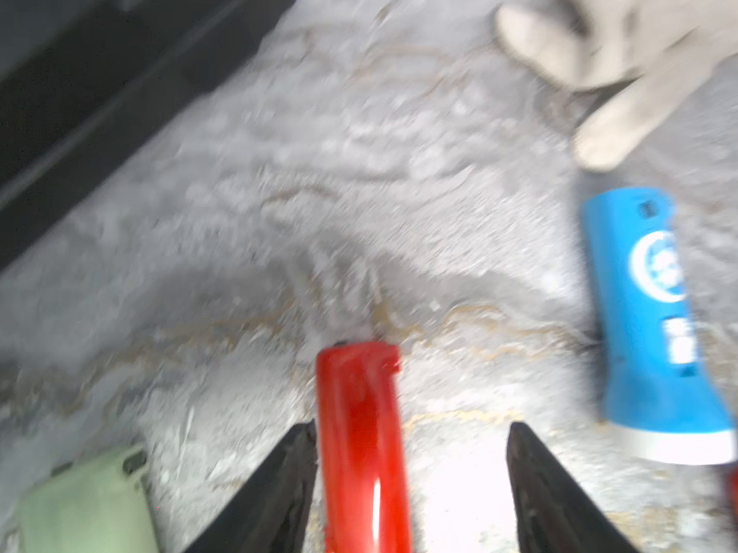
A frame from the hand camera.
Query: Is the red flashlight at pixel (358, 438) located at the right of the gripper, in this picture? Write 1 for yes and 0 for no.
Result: 0
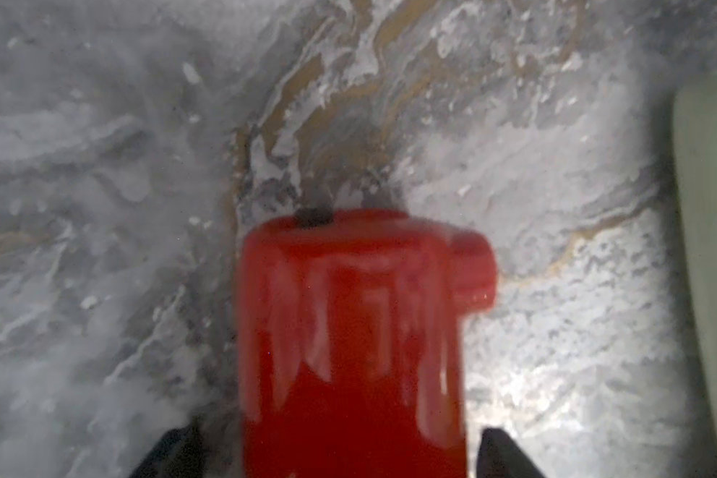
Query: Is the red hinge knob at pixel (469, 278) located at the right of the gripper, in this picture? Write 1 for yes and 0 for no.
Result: 1
